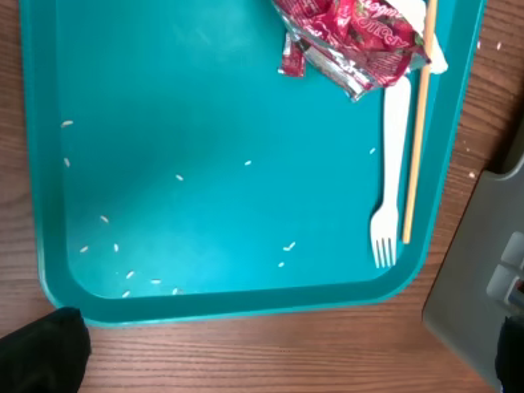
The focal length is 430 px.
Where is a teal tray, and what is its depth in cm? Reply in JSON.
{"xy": [152, 27], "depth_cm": 26.6}
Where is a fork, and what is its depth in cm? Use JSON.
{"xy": [396, 112], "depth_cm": 33.2}
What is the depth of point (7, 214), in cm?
27.9
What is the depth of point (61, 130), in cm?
26.9
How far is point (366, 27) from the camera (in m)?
0.26
